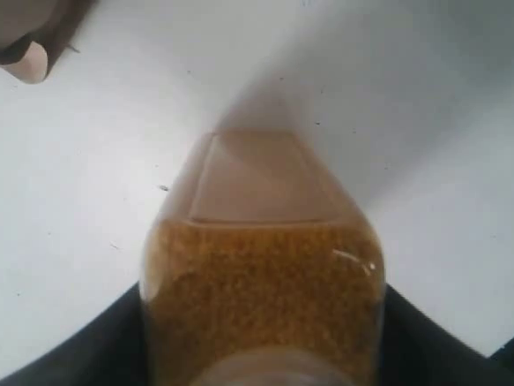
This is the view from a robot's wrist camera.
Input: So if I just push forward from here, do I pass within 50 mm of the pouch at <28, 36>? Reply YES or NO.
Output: NO
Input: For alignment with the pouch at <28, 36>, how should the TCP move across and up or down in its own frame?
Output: left 87 mm, up 69 mm
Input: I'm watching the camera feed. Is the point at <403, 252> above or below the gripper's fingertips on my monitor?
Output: above
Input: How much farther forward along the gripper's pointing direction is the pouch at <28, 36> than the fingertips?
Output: approximately 74 mm
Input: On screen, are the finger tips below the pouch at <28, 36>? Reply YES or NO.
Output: YES
